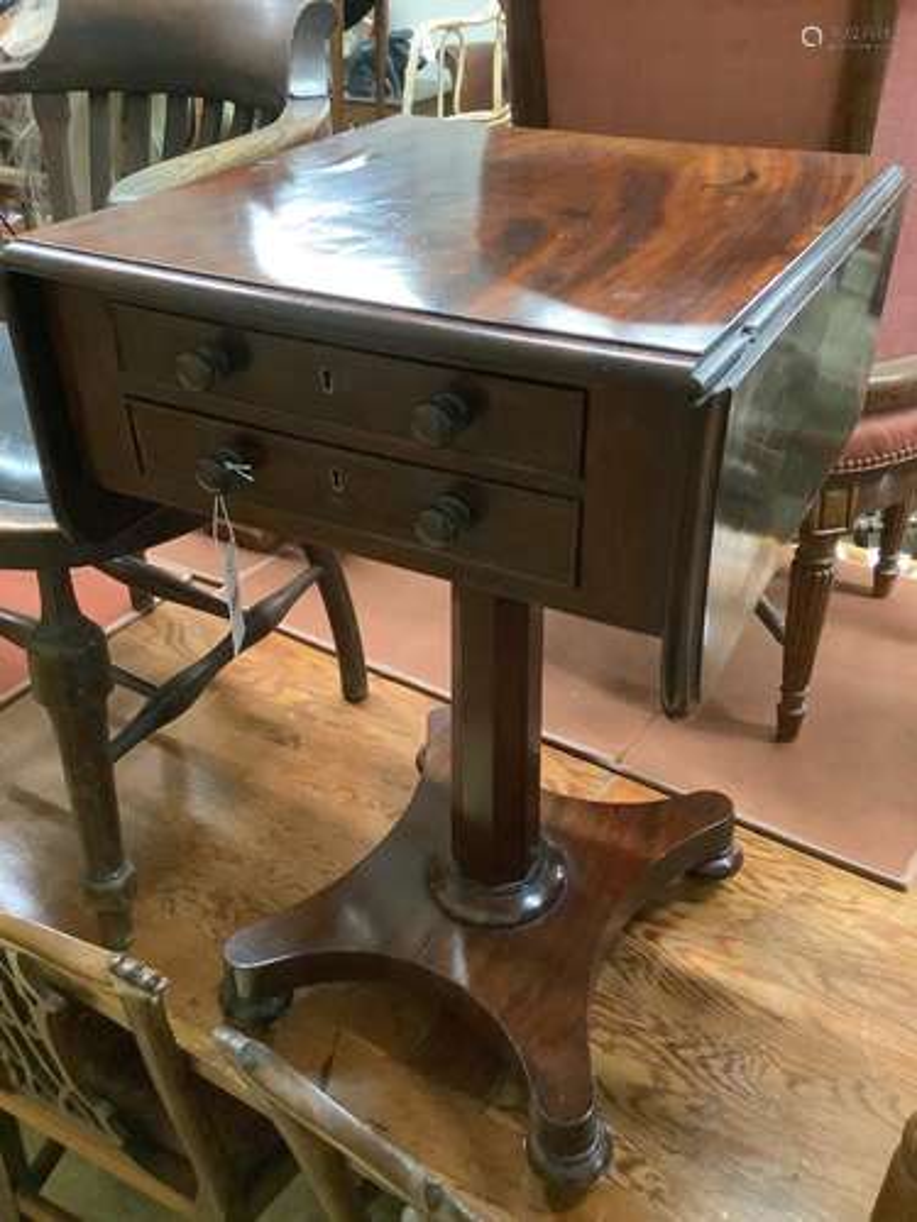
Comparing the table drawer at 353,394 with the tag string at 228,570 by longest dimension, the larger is the table drawer.
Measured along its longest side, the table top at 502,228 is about 60 centimetres.
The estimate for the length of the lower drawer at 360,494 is 32 centimetres.
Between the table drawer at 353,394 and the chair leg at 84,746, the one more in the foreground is the table drawer.
